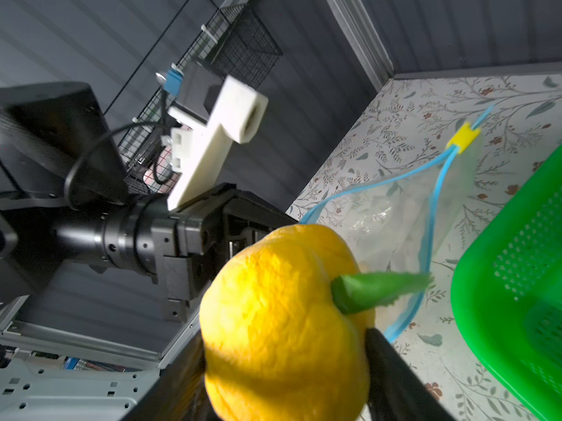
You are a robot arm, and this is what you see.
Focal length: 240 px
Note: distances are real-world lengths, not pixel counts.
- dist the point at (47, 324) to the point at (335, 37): 95.7 cm.
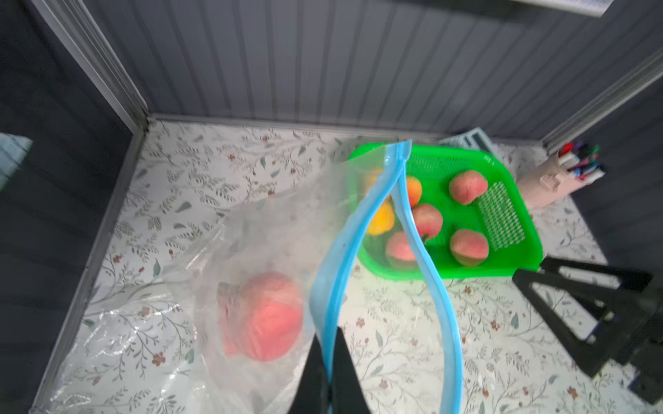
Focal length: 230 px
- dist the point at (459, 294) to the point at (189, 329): 51.4 cm.
